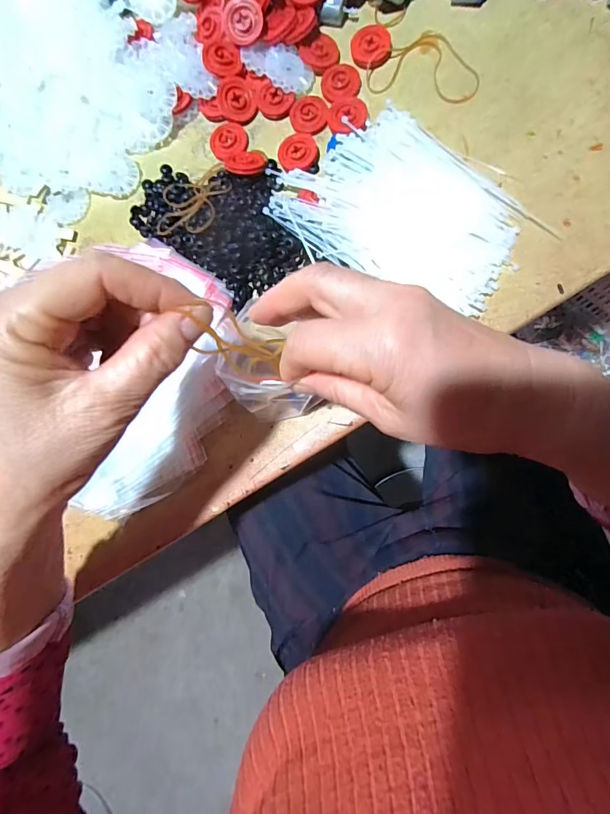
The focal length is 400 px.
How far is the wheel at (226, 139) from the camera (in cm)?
34.6
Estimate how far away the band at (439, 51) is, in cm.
32.8
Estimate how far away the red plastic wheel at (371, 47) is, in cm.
33.1
